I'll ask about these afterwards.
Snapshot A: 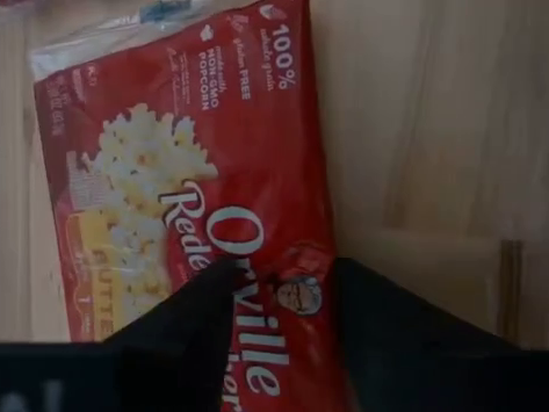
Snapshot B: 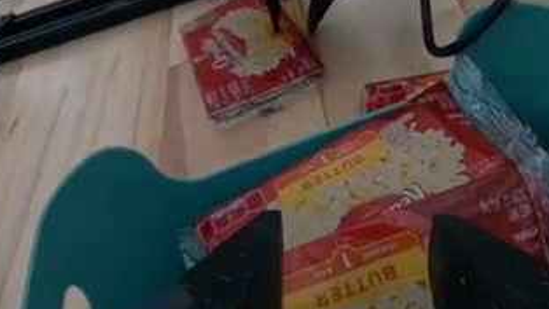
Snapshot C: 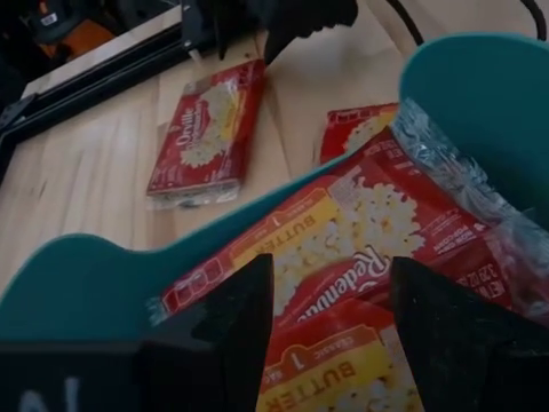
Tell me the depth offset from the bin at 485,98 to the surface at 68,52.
90.1 inches.
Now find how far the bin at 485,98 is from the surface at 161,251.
7.7 inches.
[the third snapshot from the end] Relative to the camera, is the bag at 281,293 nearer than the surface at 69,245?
Yes.
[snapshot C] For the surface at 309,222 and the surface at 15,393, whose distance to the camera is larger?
The surface at 309,222.
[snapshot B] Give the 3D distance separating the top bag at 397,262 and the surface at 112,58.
18.1 inches.
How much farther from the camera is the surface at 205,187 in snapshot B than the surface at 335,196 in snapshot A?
9.2 inches.
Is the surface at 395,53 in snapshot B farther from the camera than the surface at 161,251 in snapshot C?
Yes.
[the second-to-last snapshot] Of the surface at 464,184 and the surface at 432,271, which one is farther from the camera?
The surface at 464,184.
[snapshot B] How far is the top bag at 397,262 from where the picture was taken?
9.1 inches.
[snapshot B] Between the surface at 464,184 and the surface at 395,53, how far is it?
9.7 inches.
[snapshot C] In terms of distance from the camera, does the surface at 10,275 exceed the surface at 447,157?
Yes.
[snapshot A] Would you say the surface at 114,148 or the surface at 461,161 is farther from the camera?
The surface at 114,148.
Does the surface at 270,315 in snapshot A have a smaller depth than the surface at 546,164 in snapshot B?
Yes.
